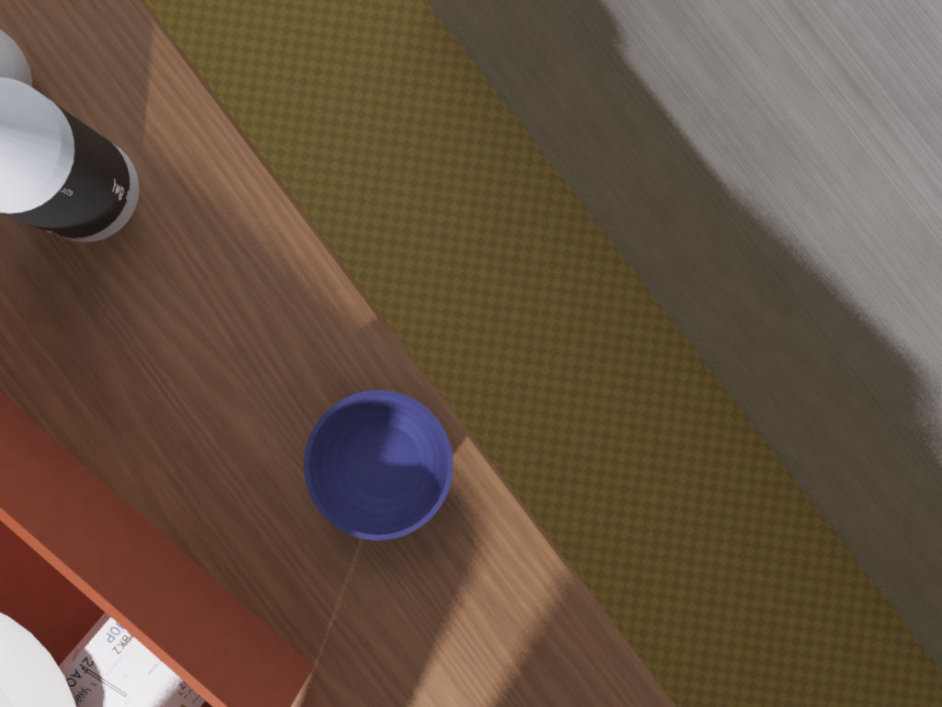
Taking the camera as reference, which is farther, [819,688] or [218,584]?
[819,688]

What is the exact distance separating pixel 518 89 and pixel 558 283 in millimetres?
262

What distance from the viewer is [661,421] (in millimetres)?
1260

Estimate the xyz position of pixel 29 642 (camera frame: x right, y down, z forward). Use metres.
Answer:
(-0.229, 0.149, 0.482)

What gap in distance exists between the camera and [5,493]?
443 mm

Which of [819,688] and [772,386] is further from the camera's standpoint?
[819,688]

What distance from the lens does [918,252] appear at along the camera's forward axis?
0.584 metres

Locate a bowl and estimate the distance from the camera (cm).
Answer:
[378, 465], 54.4 cm

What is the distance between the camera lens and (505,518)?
0.547 m

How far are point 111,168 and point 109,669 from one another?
0.894 feet

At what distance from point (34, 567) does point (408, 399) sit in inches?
9.55

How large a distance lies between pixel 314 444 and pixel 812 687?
3.244ft

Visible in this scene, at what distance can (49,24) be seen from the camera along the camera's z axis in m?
0.560

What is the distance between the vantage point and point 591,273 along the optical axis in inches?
49.95

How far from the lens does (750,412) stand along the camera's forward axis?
122.7 centimetres

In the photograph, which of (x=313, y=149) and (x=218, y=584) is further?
(x=313, y=149)

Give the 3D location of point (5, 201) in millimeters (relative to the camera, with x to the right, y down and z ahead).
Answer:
(-223, -73, 447)

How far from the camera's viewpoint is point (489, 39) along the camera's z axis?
1130 millimetres
